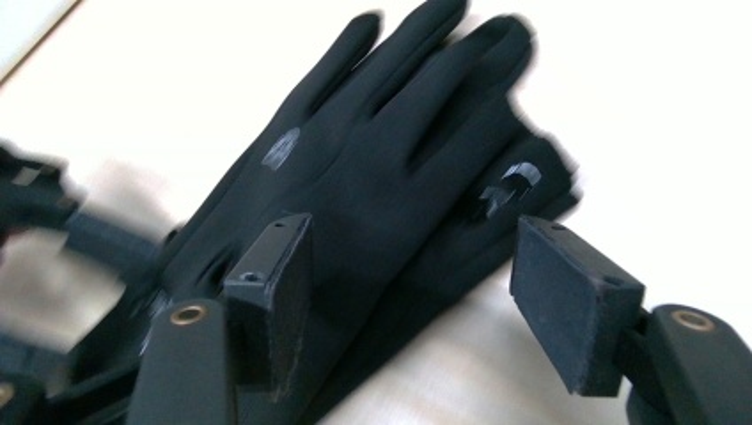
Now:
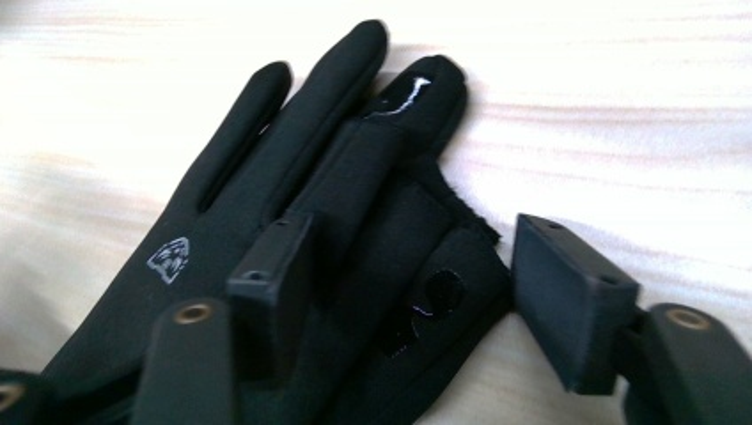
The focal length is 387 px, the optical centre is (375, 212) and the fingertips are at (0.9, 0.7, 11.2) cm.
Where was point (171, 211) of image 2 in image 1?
[283, 114]
